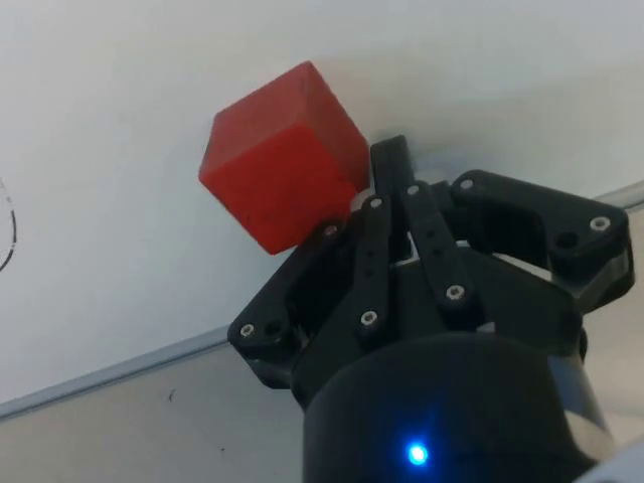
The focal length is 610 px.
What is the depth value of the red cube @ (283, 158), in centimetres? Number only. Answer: 22.5
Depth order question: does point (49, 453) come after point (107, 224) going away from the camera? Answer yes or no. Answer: yes
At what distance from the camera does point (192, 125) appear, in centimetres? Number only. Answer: 27.6
